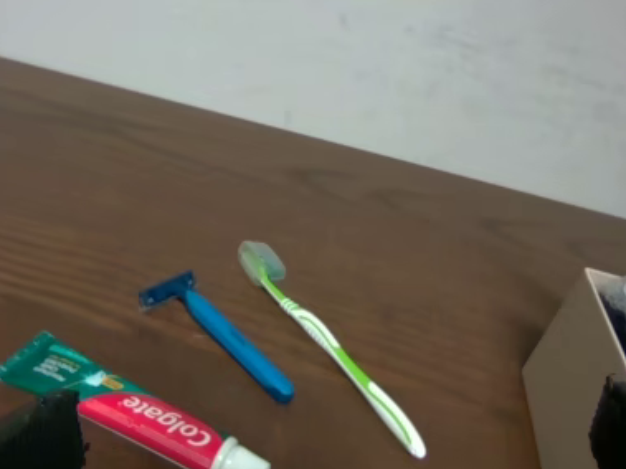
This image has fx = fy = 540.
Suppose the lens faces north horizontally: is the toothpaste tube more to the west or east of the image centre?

west

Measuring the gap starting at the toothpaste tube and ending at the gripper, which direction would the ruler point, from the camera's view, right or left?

right

